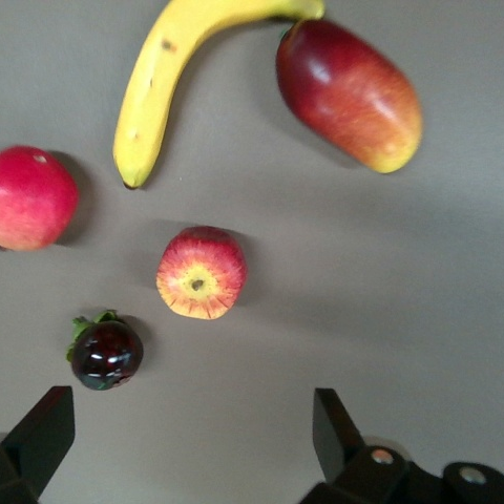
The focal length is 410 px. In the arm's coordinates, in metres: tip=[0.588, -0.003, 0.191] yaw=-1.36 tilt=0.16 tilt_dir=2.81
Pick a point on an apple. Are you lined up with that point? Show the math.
Apple: at (202, 272)
Going straight down, the gripper lands at: (219, 300)
Gap right in the picture ≈ -0.012 m
Gap up in the picture ≈ 0.022 m
Picture right, in the arm's axes = (cos(yaw), sin(yaw)) = (cos(-1.36), sin(-1.36)) = (0.209, -0.978)
Picture up, in the arm's axes = (-sin(yaw), cos(yaw)) = (0.978, 0.209)
Move = gap right × picture right + gap up × picture up = -0.012 × (0.209, -0.978) + 0.022 × (0.978, 0.209) = (0.019, 0.016) m
Goal = tip + move = (0.588, -0.003) + (0.019, 0.016) = (0.607, 0.013) m
Distance to move = √(0.019² + 0.016²) = 0.025 m
Lined up (within 0.02 m)? 0.025 ≥ 0.02, so no
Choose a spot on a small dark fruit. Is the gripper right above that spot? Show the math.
Small dark fruit: at (104, 356)
Going straight down, the gripper lands at: (219, 300)
Gap right in the picture ≈ -0.096 m
Gap up in the picture ≈ -0.054 m
Picture right, in the arm's axes = (cos(yaw), sin(yaw)) = (cos(-1.36), sin(-1.36)) = (0.209, -0.978)
Picture up, in the arm's axes = (-sin(yaw), cos(yaw)) = (0.978, 0.209)
Move = gap right × picture right + gap up × picture up = -0.096 × (0.209, -0.978) + (-0.054) × (0.978, 0.209) = (-0.073, 0.083) m
Goal = tip + move = (0.588, -0.003) + (-0.073, 0.083) = (0.515, 0.080) m
Distance to move = √((-0.073)² + 0.083²) = 0.111 m
Lined up (within 0.02 m)? 0.111 ≥ 0.02, so no
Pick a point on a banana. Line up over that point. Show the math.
Banana: at (186, 21)
Going straight down, the gripper lands at: (219, 300)
Gap right in the picture ≈ -0.019 m
Gap up in the picture ≈ 0.191 m
Picture right, in the arm's axes = (cos(yaw), sin(yaw)) = (cos(-1.36), sin(-1.36)) = (0.209, -0.978)
Picture up, in the arm's axes = (-sin(yaw), cos(yaw)) = (0.978, 0.209)
Move = gap right × picture right + gap up × picture up = -0.019 × (0.209, -0.978) + 0.191 × (0.978, 0.209) = (0.183, 0.059) m
Goal = tip + move = (0.588, -0.003) + (0.183, 0.059) = (0.771, 0.056) m
Distance to move = √(0.183² + 0.059²) = 0.192 m
Lined up already (within 0.02 m)? 0.192 ≥ 0.02, so no
